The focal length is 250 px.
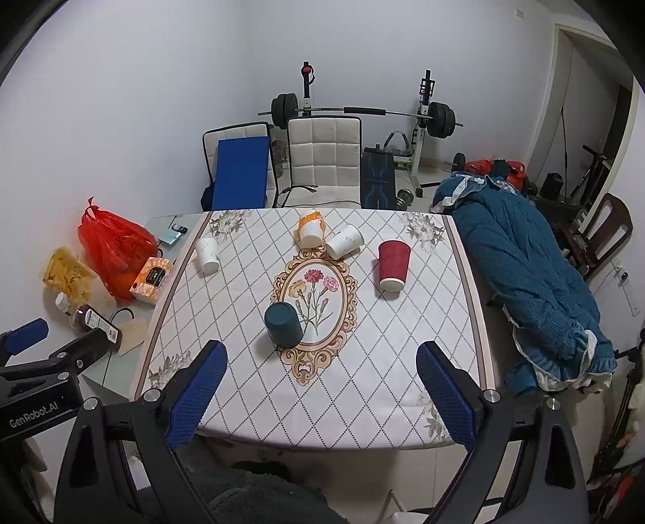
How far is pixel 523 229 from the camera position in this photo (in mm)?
1163

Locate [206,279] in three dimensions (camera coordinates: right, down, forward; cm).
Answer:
(-32.2, 1.7, 65.3)

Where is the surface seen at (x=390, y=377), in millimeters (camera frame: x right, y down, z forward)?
(148, 220, 480)

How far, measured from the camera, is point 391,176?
1859 millimetres

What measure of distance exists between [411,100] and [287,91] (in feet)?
3.730

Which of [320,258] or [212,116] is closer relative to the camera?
[320,258]

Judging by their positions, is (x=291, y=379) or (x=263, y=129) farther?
(x=263, y=129)

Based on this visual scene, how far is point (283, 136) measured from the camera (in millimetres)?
2088

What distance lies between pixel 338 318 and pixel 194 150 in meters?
1.196

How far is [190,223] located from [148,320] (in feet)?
1.296

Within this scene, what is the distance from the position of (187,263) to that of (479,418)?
0.788 metres

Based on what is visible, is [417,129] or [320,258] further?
[417,129]

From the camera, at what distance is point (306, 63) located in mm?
1420

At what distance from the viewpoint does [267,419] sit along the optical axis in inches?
17.17

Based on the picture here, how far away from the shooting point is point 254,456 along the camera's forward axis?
90.3 centimetres

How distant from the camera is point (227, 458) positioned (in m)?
0.888

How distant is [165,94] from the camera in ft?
2.437
